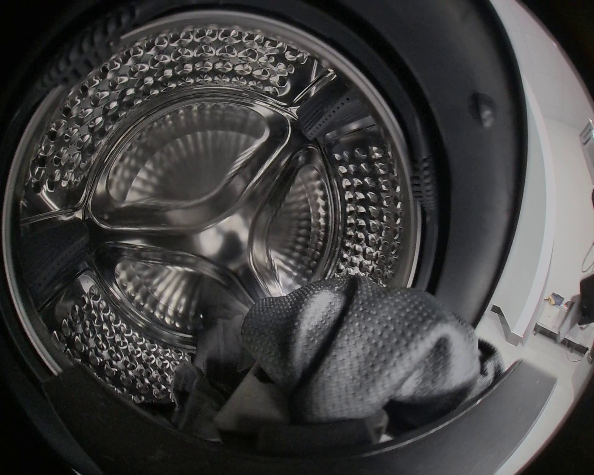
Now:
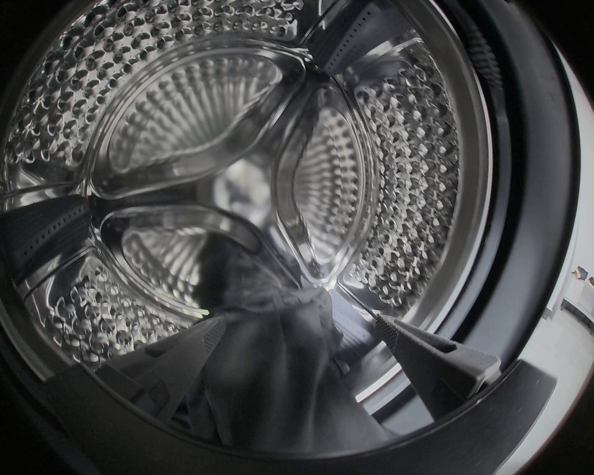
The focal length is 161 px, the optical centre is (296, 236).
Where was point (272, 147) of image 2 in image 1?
[253, 203]
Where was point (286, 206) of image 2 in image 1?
[260, 252]
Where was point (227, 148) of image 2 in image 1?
[215, 204]
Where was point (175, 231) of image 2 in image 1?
[163, 265]
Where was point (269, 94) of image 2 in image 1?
[255, 153]
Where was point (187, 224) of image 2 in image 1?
[175, 261]
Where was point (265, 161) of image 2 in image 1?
[246, 217]
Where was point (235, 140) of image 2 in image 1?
[221, 197]
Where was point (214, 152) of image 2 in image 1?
[203, 206]
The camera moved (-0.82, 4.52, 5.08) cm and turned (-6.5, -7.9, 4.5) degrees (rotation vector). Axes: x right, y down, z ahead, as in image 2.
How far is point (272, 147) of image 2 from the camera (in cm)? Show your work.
In image 1: (253, 203)
Lens distortion: too large to triangulate
Depth ≈ 19.4 cm
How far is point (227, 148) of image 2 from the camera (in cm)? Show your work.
In image 1: (215, 204)
Lens distortion: too large to triangulate
Depth ≈ 17.6 cm
